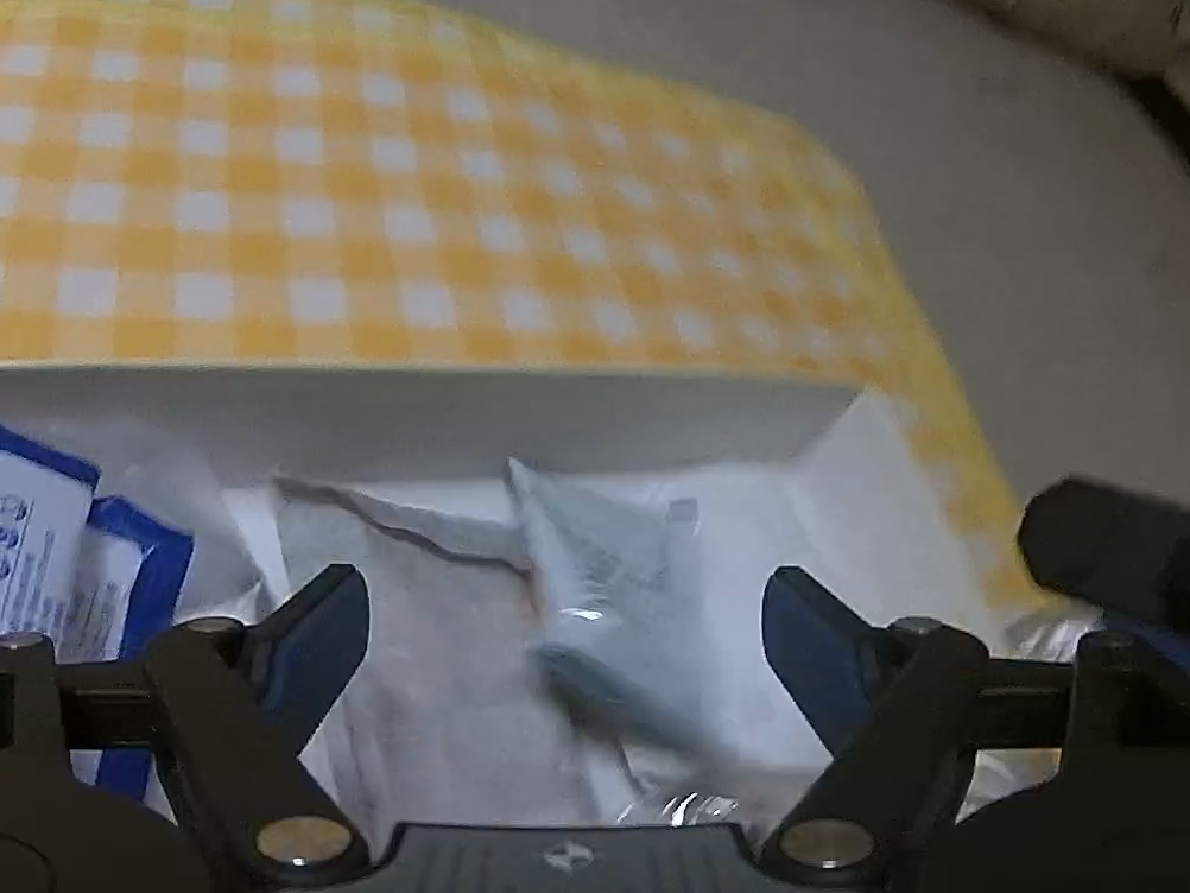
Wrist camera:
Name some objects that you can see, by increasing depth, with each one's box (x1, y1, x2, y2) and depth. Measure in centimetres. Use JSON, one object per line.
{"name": "folded gray cloth", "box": [278, 481, 597, 846], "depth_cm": 19.8}
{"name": "clear plastic bag", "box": [509, 461, 708, 755], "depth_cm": 26.2}

